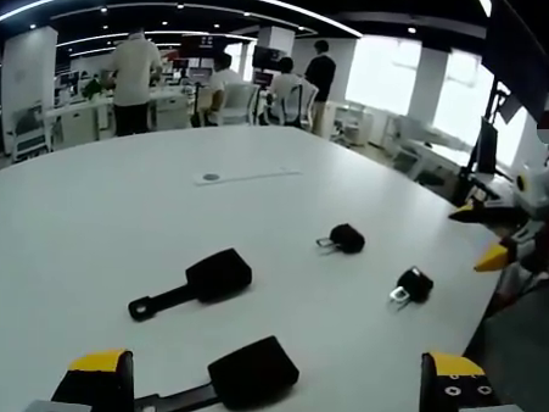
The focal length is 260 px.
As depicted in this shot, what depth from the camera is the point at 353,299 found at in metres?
0.321

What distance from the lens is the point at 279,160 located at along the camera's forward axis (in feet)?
2.625

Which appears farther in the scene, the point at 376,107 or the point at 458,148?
the point at 376,107

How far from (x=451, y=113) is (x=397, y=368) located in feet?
16.835

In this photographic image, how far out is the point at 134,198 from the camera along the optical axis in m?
0.482

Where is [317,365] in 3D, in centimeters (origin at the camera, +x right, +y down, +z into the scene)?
(4.5, 16.4, 22.8)

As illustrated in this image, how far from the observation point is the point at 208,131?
106.9 centimetres

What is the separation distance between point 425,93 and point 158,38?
20.478ft

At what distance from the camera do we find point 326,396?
19.6 centimetres

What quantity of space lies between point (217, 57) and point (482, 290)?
305.7 centimetres

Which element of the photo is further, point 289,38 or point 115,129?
point 289,38

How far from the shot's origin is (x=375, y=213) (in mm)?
563

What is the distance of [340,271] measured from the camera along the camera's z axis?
37.0 cm

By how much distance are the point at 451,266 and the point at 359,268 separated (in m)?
0.223

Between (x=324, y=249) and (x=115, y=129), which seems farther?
(x=115, y=129)

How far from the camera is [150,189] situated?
0.524m

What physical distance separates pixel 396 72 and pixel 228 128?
4.918m

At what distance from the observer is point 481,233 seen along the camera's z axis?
1.919ft

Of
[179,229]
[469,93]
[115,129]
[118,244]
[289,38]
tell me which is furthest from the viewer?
[289,38]

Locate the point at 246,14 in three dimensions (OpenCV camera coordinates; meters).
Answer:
(-0.635, -4.460, 4.732)

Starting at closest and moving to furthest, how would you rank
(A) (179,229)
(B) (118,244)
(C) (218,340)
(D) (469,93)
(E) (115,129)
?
(C) (218,340) → (B) (118,244) → (A) (179,229) → (E) (115,129) → (D) (469,93)

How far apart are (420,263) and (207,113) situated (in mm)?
2745

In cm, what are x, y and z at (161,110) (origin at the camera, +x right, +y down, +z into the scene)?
(-136.4, -119.1, 278.1)
